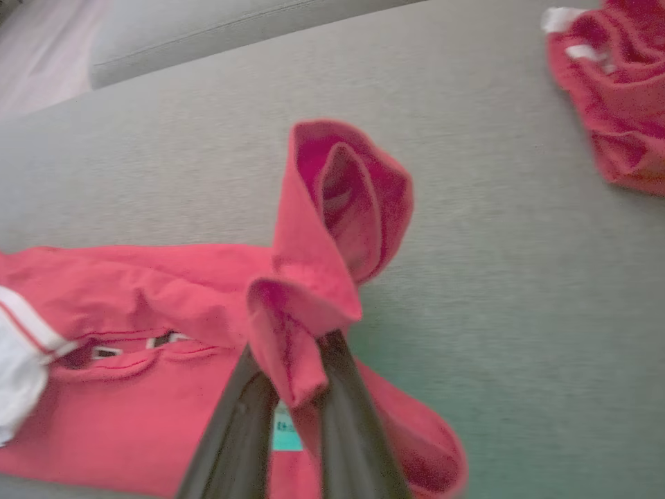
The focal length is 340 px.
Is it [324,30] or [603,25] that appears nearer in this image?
[603,25]

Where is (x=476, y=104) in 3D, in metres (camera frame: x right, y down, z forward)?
(0.094, -0.095, 0.243)

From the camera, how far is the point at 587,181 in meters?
0.20

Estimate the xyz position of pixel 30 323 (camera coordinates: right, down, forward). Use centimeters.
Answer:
(-18.7, 4.5, 18.5)

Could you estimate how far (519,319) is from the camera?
0.17 meters

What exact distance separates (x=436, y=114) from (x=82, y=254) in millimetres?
258

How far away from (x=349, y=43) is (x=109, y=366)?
32.0cm

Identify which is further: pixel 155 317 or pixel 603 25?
pixel 603 25

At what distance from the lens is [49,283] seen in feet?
0.65

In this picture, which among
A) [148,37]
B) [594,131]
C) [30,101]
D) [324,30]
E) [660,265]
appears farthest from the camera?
[30,101]

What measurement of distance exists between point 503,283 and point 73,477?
252mm

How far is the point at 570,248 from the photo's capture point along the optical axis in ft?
0.60

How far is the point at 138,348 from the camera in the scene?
18.7 cm

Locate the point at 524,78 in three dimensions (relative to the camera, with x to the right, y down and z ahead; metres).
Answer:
(0.128, -0.114, 0.250)

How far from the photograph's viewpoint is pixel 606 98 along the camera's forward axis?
196 mm

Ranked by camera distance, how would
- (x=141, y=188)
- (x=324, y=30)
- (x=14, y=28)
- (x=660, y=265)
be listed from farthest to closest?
(x=14, y=28)
(x=324, y=30)
(x=141, y=188)
(x=660, y=265)

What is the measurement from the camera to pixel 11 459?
17.0 centimetres

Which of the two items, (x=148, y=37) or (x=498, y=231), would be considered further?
(x=148, y=37)

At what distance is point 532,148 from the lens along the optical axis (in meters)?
0.22

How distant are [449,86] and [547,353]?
0.19m

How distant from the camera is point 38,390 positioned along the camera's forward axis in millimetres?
174

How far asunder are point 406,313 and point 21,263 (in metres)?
0.26

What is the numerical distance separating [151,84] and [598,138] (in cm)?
39.2
